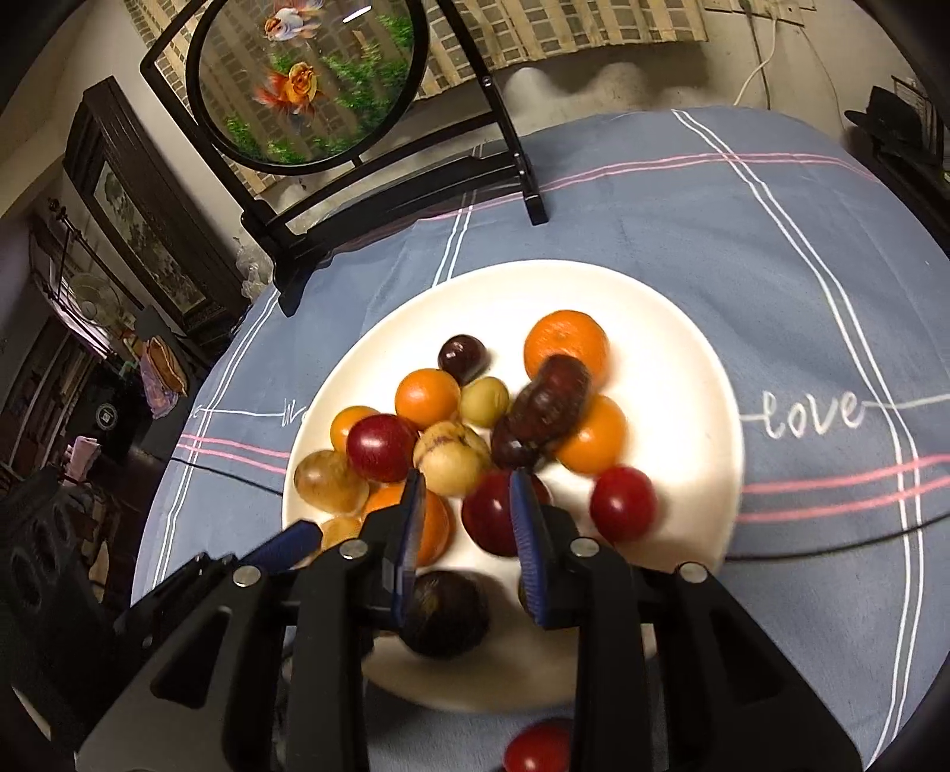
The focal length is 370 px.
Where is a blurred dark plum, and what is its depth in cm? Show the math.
Location: (556, 397)
Edges: (522, 441), (583, 364)
Size in the image = sqrt((583 - 522)^2 + (441 - 364)^2) = 98 px
True size: about 3.9 cm
Distance from the camera = focal length * true size / size in the image = 370 * 3.9 / 98 = 14.7 cm
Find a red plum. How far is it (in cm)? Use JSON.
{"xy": [495, 514], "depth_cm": 13.8}
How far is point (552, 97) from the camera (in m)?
0.71
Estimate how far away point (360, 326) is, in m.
0.32
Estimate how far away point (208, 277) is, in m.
1.17
